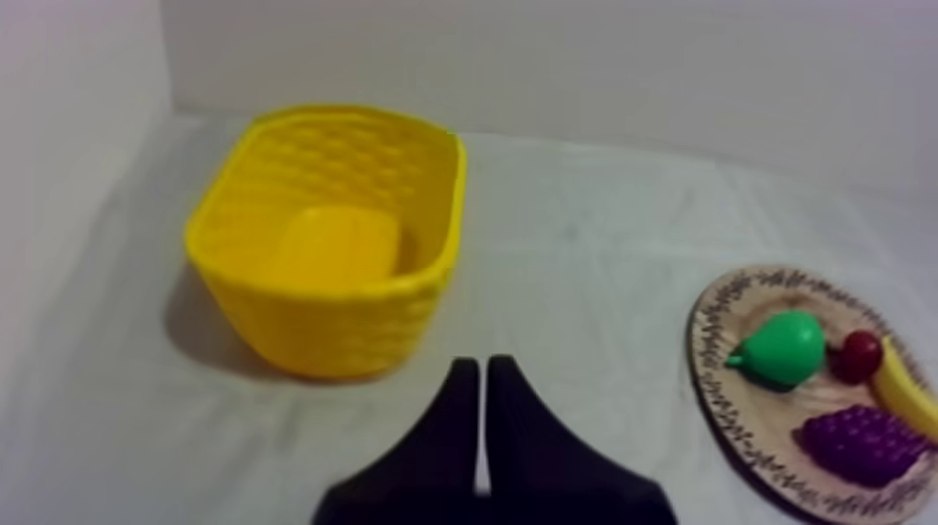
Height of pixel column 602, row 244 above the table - 0 cm
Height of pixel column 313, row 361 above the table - 3 cm
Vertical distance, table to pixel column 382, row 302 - 10 cm
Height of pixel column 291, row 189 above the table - 4 cm
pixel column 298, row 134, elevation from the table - 10 cm
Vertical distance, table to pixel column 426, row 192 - 5 cm
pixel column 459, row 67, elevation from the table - 9 cm
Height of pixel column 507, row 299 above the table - 0 cm
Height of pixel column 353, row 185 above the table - 3 cm
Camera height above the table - 35 cm
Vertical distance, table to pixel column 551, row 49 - 13 cm
